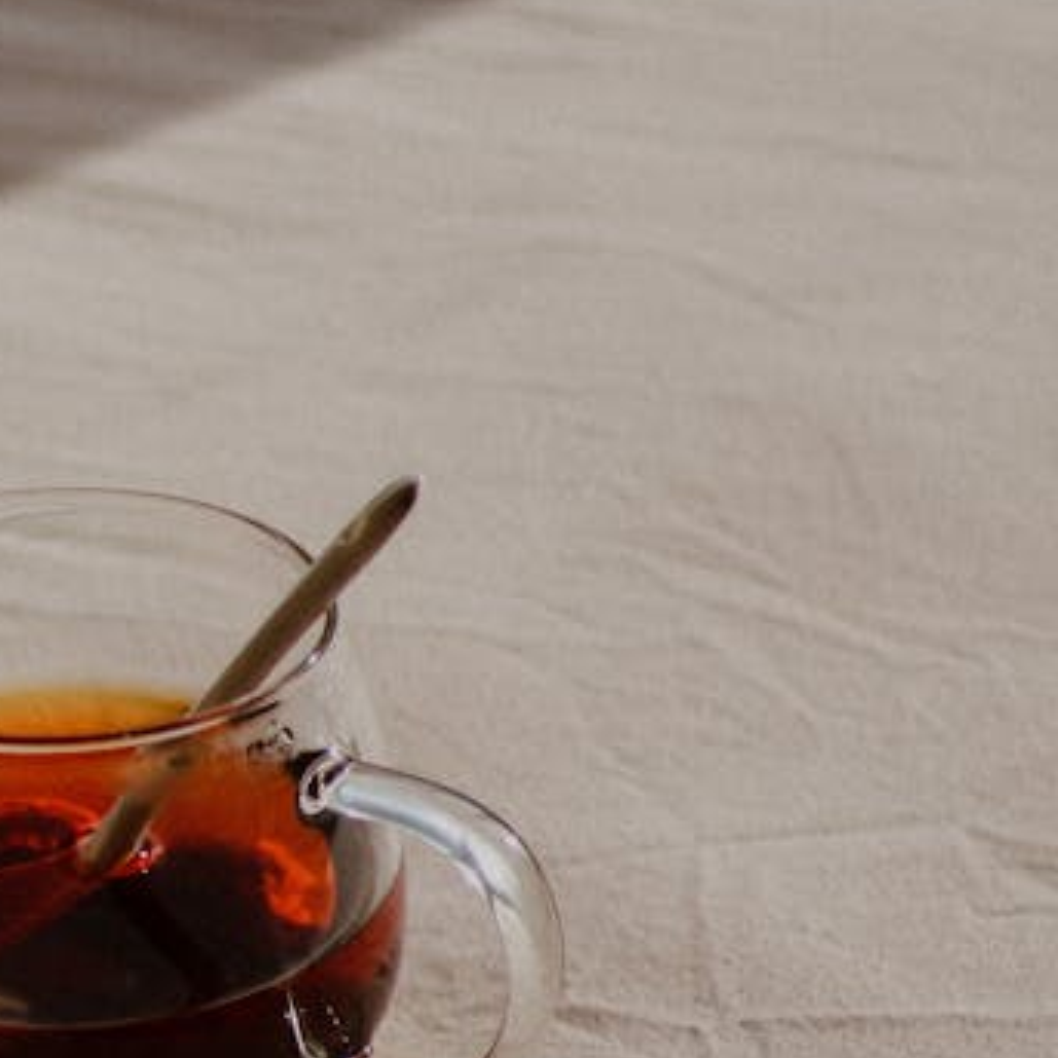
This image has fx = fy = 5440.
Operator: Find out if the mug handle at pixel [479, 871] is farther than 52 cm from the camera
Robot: yes
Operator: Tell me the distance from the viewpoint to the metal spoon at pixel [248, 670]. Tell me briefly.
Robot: It's 78.4 cm away.
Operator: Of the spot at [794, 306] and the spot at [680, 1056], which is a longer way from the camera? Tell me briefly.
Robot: The spot at [794, 306] is farther.
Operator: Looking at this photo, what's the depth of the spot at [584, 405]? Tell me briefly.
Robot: That's 103.8 cm.
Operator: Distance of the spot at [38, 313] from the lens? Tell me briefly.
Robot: 107.0 cm, roughly.
